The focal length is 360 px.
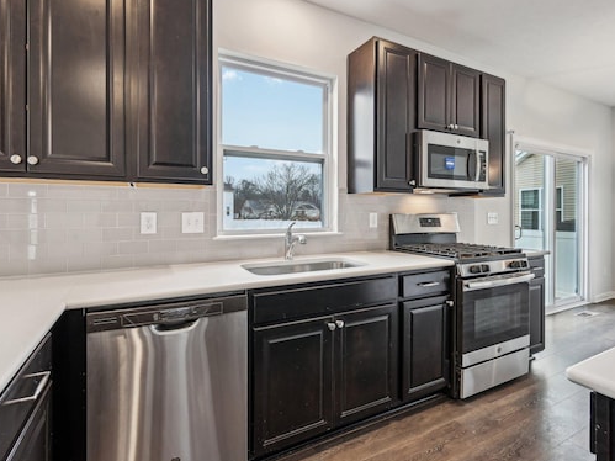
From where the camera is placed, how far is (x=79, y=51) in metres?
1.59

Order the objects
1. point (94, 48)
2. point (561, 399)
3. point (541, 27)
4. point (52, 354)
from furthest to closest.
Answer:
1. point (541, 27)
2. point (561, 399)
3. point (94, 48)
4. point (52, 354)

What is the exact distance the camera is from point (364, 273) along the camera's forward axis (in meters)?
2.11

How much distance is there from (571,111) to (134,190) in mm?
5331

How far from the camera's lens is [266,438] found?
1.85 meters

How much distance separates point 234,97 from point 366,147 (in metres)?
1.00

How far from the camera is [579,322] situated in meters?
4.33

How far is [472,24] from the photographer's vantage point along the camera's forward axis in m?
3.02

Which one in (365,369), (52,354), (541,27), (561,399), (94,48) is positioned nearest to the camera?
(52,354)

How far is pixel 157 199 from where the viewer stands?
2137 mm

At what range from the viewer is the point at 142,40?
5.65 feet

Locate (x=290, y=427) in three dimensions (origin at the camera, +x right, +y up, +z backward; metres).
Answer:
(-0.09, -1.02, -1.91)

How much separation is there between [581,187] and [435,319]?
4075mm

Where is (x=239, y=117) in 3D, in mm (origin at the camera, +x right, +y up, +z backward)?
(-477, 791, -2494)

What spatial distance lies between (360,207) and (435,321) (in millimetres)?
1020

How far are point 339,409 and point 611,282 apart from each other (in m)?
5.47

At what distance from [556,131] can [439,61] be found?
270 centimetres

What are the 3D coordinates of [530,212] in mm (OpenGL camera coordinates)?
(2726, 225, -4513)

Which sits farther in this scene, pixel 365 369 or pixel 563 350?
pixel 563 350

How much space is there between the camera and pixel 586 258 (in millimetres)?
5080

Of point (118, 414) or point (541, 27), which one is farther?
point (541, 27)

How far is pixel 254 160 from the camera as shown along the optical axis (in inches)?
101

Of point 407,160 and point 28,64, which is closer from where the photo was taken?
point 28,64
